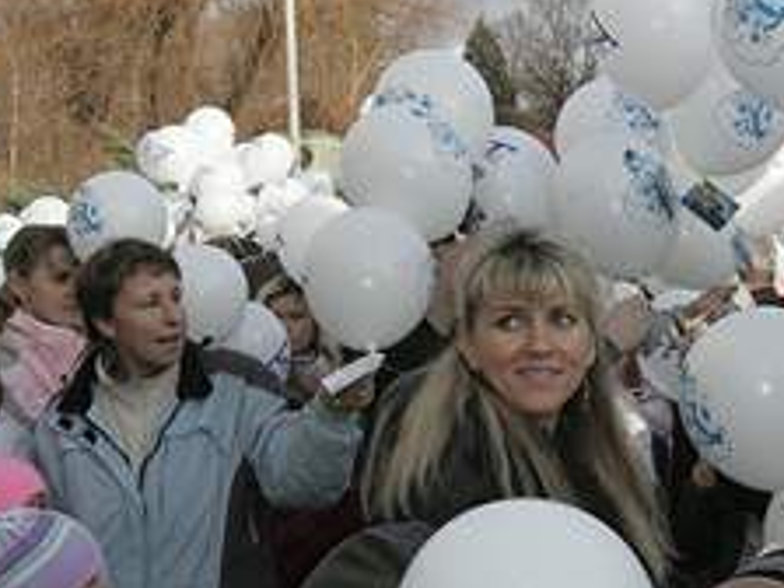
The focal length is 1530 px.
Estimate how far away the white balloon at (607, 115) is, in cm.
468.2
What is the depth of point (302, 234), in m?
5.434
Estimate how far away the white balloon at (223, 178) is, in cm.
947.7
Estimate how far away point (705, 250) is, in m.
4.250
